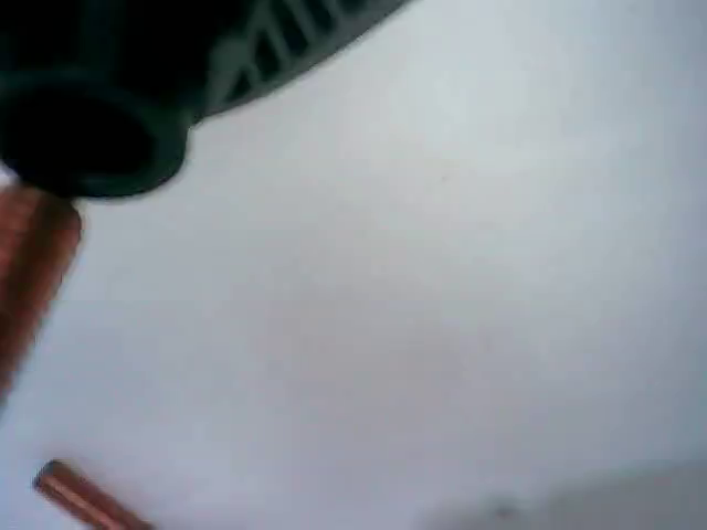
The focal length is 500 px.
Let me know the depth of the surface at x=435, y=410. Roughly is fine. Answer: 268 mm
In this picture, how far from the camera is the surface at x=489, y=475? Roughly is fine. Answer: 281 mm
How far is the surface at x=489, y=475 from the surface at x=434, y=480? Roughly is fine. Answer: 31 mm
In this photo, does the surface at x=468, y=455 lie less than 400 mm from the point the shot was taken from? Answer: yes
